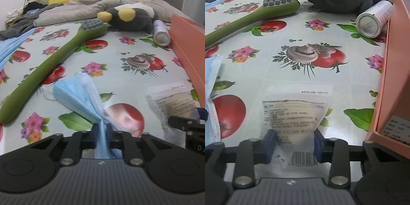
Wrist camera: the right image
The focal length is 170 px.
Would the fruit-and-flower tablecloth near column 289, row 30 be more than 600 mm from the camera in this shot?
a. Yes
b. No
b
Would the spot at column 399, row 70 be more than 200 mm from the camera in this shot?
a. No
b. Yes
a
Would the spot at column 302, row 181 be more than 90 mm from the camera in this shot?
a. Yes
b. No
b
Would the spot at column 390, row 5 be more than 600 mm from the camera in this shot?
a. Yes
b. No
b
